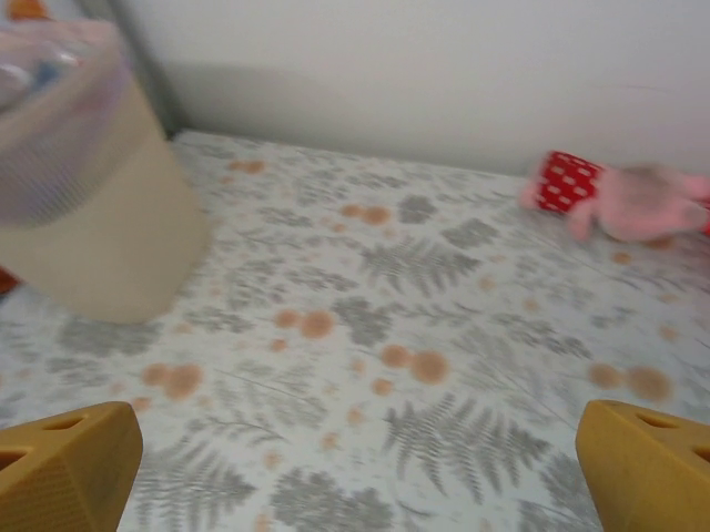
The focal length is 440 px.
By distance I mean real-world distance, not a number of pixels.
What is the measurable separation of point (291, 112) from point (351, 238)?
12.78 inches

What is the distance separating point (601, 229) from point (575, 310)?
13.5cm

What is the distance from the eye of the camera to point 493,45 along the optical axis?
1.858 feet

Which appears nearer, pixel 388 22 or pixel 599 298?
pixel 599 298

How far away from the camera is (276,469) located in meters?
0.438

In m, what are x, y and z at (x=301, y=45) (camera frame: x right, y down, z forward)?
(-0.087, -0.348, 0.691)

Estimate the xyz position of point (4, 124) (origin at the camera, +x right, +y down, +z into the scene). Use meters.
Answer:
(-0.287, -0.115, 0.354)

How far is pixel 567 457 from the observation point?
1.317ft

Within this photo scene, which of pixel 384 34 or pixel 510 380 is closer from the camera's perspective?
pixel 510 380

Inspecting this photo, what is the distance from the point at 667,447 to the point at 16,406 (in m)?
0.680

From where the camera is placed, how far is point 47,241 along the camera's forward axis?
0.438 meters

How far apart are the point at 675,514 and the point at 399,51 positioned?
65.7 centimetres

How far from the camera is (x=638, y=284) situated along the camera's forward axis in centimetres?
50.1

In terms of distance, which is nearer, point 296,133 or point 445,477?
point 445,477

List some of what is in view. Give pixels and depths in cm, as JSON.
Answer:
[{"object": "bin", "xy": [94, 211], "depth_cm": 45.0}]

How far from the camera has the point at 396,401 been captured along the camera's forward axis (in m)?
0.462

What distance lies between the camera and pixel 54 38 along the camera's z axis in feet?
1.681

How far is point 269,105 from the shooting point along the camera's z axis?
0.819 meters
